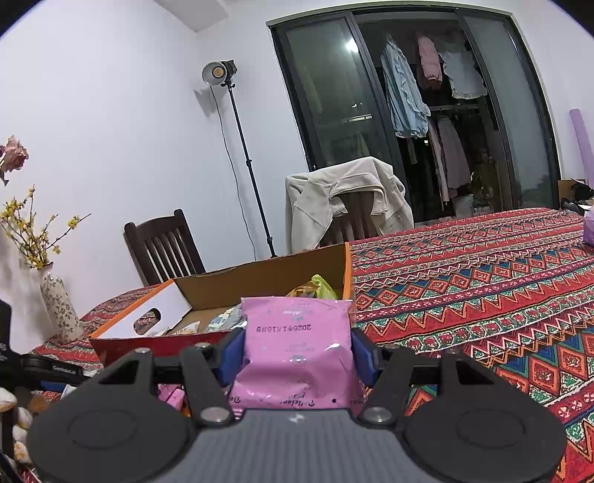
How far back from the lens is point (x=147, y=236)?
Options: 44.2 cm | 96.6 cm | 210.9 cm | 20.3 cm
96.6 cm

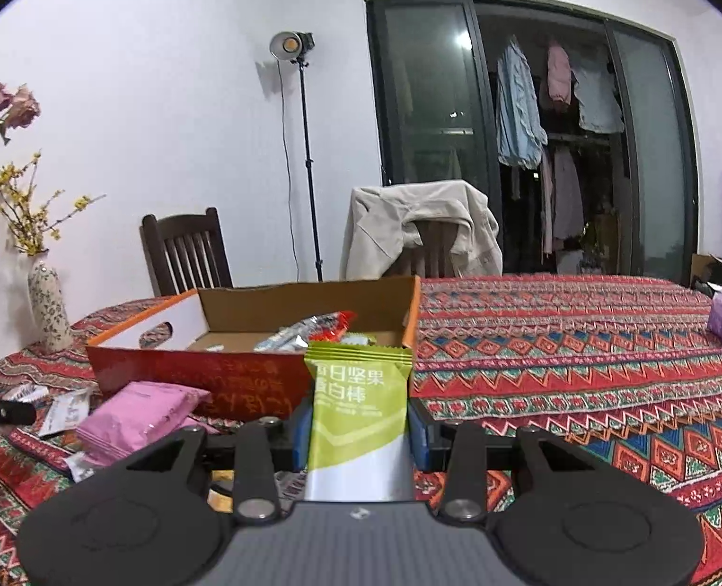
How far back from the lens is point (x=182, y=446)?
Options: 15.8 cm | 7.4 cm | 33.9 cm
7.4 cm

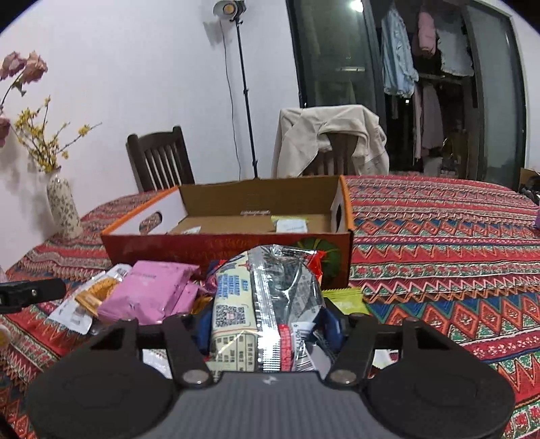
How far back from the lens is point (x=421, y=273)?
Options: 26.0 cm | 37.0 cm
26.0 cm

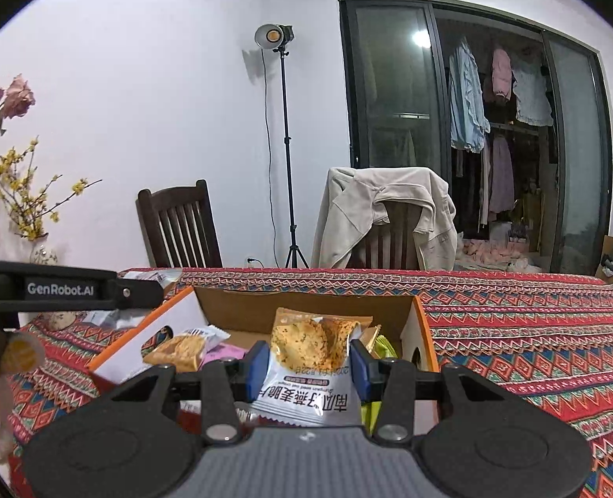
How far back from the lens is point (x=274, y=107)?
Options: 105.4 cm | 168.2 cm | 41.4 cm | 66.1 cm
168.2 cm

